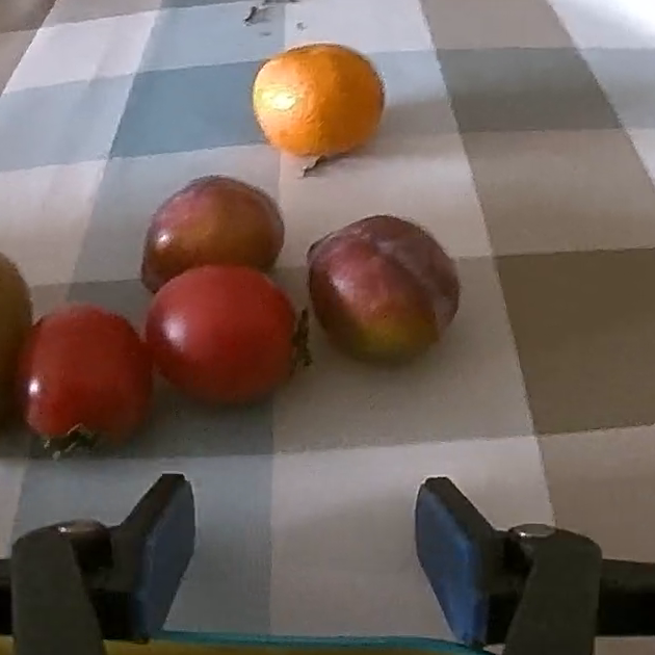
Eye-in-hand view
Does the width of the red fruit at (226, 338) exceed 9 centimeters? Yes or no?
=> No.
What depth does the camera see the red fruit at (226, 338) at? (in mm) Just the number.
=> 176
